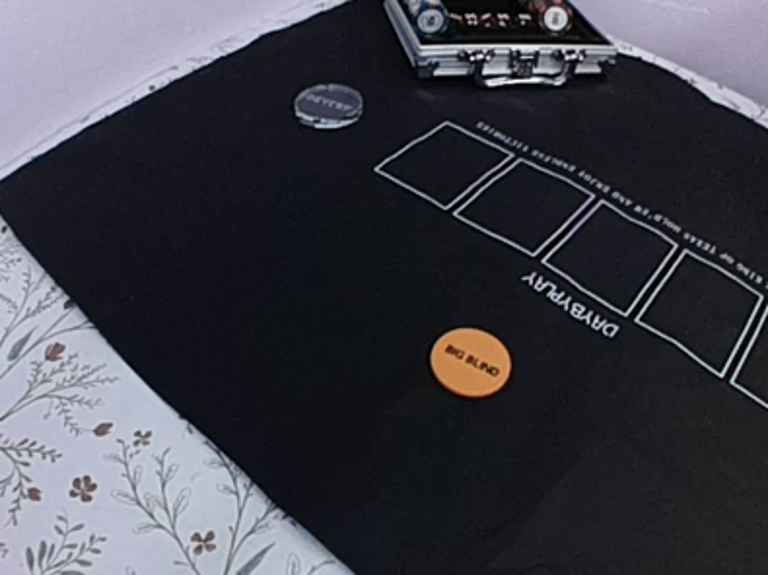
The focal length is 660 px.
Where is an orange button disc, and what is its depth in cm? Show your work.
Pixel: (471, 362)
Endpoints: (430, 363), (510, 363)
Span in pixels = 510 - 430 = 80 px
Actual span ~ 4.8 cm
Depth = focal length * actual span / span in pixels = 660 * 4.8 / 80 = 39.6 cm
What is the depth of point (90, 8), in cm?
50.4
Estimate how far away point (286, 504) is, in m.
0.34
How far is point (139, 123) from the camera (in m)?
0.55
